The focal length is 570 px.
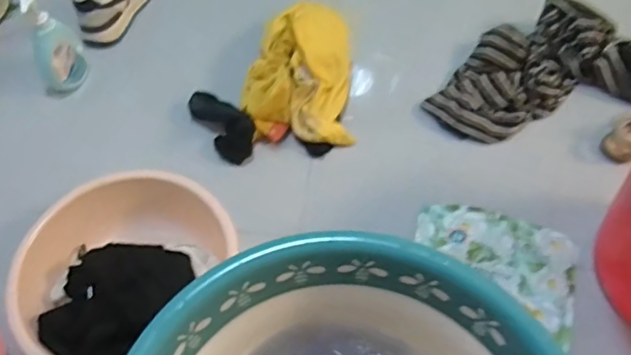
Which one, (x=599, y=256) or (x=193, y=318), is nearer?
(x=193, y=318)

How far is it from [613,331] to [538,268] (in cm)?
12.8

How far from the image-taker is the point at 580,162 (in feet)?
3.303

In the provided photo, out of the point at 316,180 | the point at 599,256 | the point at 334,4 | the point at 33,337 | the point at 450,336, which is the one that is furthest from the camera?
the point at 334,4

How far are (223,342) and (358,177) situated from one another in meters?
0.537

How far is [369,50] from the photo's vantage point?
7.433 ft

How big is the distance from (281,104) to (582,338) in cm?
61.5

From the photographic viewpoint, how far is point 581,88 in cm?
110.6

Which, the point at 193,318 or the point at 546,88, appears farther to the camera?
the point at 546,88

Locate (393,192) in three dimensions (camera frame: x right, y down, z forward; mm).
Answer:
(139, 26, 1027)

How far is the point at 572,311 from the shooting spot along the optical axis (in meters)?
0.857

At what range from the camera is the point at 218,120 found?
1067 millimetres

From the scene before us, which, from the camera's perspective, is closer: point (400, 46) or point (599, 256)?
point (599, 256)

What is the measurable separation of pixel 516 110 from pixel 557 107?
98 millimetres

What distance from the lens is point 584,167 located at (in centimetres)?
99.9

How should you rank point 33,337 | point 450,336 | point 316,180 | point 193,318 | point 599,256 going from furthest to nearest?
point 316,180 > point 599,256 > point 33,337 > point 450,336 > point 193,318

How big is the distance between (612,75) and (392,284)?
80.0 centimetres

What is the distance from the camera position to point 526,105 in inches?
42.01

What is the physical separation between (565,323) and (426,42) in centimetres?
156.1

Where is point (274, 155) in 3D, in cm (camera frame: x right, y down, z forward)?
(-7.6, -4.2, 105.5)

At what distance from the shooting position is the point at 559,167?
1.005 metres

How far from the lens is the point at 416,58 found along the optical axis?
2248mm

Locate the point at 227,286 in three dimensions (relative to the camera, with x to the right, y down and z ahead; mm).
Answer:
(-78, 97, 502)
